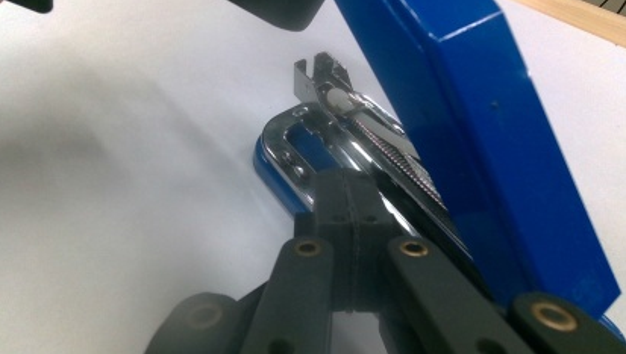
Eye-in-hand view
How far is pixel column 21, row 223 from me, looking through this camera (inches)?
4.7 inches
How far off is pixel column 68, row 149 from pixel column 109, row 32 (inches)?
3.7 inches
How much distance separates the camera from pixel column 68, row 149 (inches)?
5.6 inches
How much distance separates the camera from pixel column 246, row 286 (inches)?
4.3 inches
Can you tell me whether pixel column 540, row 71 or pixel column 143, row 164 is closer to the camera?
Pixel column 143, row 164
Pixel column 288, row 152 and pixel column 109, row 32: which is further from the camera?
Pixel column 109, row 32
